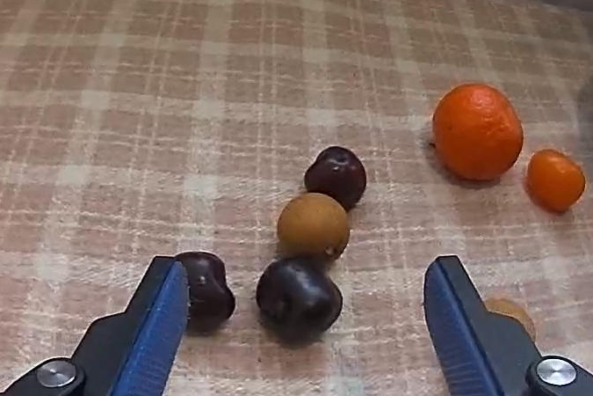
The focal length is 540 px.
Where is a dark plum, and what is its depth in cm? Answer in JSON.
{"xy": [299, 300], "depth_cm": 15.9}
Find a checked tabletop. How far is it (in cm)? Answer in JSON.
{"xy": [53, 37], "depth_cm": 23.3}
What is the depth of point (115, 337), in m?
0.088
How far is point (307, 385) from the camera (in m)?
0.157
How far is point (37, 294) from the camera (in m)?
0.154
